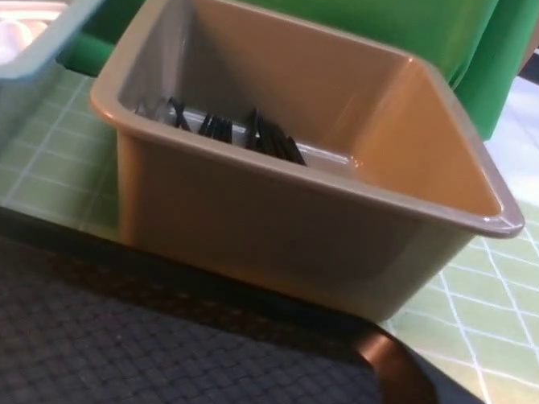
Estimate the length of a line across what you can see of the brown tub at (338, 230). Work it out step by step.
Real span: about 22.1 cm
Opposite edges: (91, 93), (521, 227)
Apparent span = sqrt((521 - 91)^2 + (227 - 93)^2) = 450 px
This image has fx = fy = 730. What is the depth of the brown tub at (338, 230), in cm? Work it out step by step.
Depth = focal length * real span / apparent span = 730 * 22.1 / 450 = 35.9 cm
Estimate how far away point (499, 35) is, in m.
0.626
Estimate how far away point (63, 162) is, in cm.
50.2
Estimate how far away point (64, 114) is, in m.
0.567
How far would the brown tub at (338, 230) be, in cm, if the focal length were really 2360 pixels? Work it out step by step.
Depth = focal length * real span / apparent span = 2360 * 22.1 / 450 = 115.9 cm
